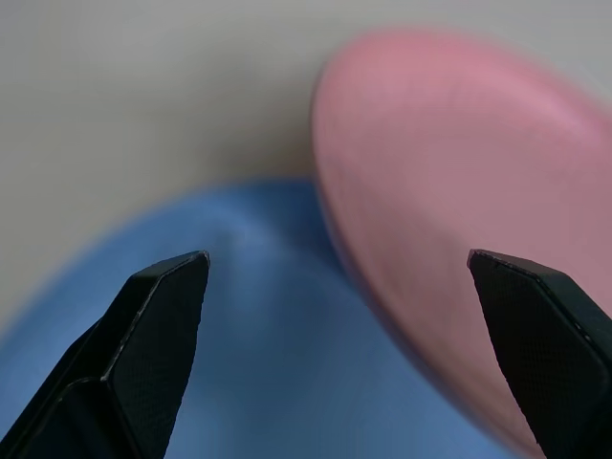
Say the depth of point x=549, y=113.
0.202m
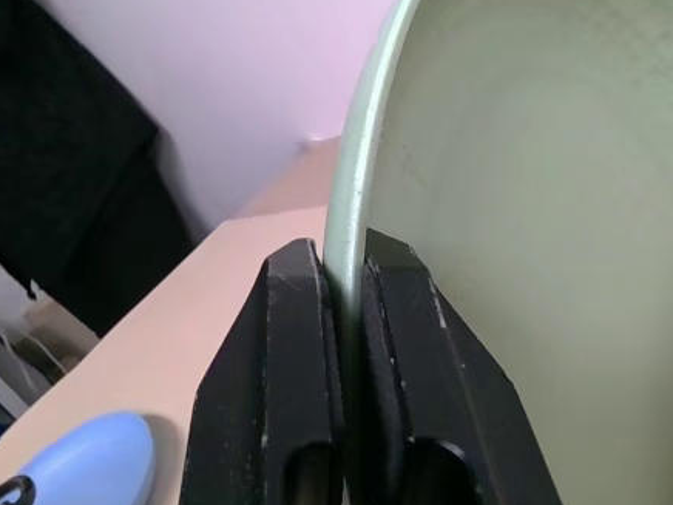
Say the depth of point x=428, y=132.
0.122m
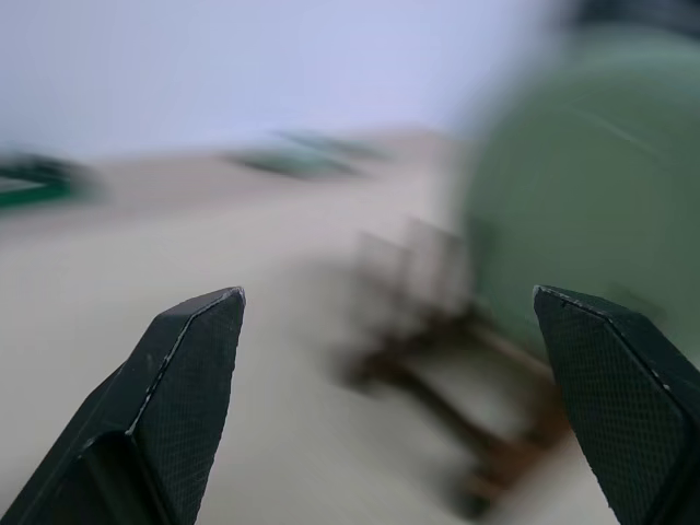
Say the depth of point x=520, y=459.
0.202m
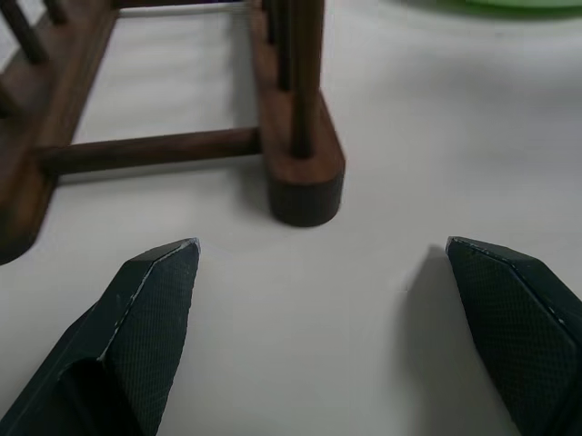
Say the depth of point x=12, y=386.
0.080m
